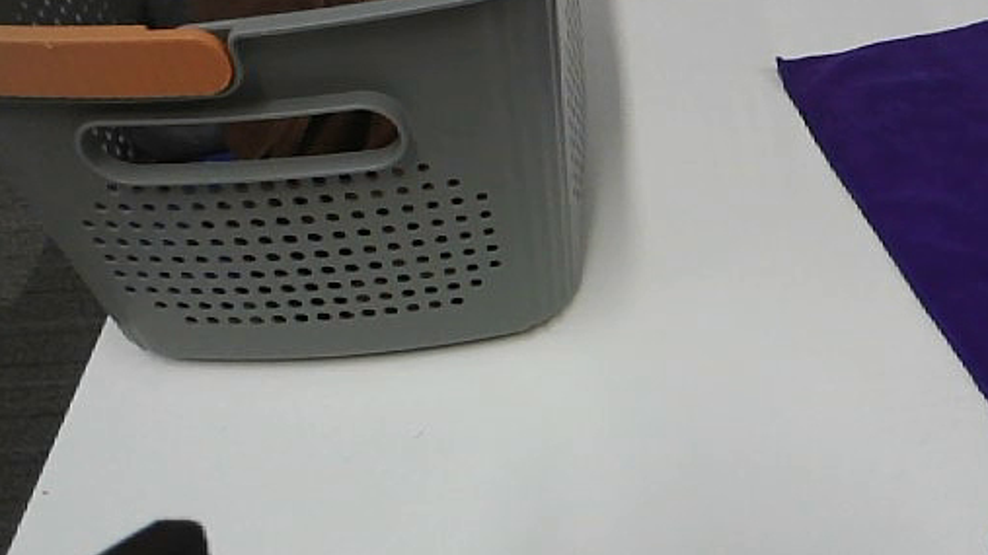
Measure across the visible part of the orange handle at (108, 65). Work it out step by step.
Actual span ≈ 2.4 cm
Opposite edges: (108, 26), (108, 100)
Apparent span = 100 - 26 = 74 px
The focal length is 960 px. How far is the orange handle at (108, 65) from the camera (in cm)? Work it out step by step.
Distance = focal length · actual span / apparent span = 960 · 2.4 / 74 = 31.1 cm
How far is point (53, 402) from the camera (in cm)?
134.2
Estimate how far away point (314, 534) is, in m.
0.398
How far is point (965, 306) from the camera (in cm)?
45.1
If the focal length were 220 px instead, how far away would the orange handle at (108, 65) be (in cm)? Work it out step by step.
Distance = focal length · actual span / apparent span = 220 · 2.4 / 74 = 7.1 cm
